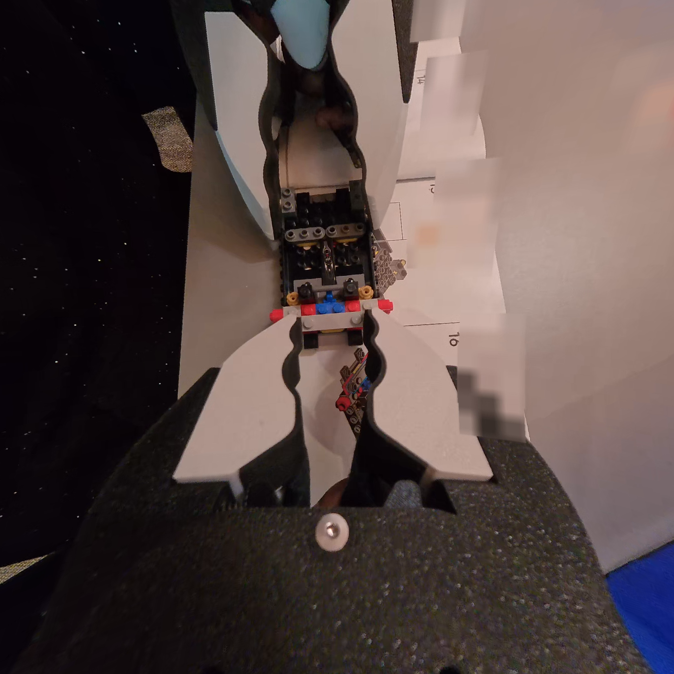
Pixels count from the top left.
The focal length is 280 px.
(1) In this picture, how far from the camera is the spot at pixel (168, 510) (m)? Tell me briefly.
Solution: Looking through the camera, the spot at pixel (168, 510) is about 0.056 meters away.
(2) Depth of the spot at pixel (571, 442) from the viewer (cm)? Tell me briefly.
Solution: The spot at pixel (571, 442) is at a depth of 14.5 centimeters.
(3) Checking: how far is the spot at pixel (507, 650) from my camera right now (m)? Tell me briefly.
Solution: The spot at pixel (507, 650) appears at a camera distance of 0.038 meters.
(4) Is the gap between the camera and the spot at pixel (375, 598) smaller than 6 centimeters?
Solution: Yep
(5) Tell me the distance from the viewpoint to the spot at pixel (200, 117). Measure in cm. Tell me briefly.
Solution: The spot at pixel (200, 117) is at a depth of 20.3 centimeters.
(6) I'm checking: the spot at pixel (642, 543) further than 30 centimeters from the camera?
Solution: Nope
